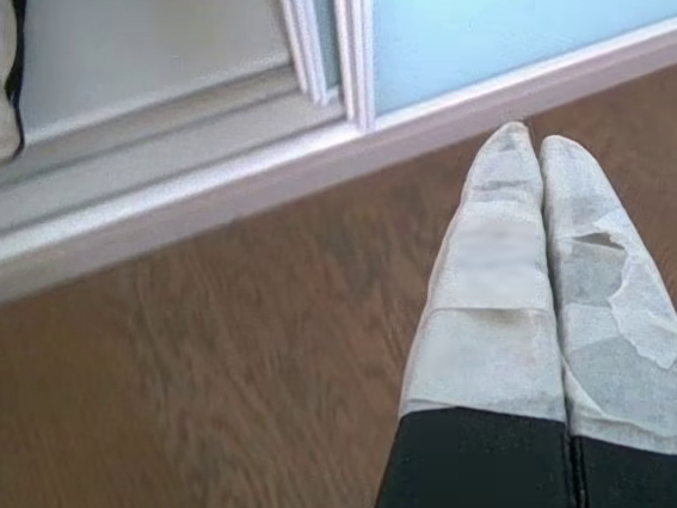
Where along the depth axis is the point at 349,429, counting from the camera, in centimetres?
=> Maybe 67.8 cm.
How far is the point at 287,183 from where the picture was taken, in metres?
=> 0.708 m, roughly.
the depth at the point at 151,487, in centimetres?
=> I'd say 67.5 cm.
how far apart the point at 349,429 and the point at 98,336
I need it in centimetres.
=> 22.9 cm or so.
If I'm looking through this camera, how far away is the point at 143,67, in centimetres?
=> I'd estimate 69.0 cm.
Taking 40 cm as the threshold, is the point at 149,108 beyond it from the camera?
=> yes
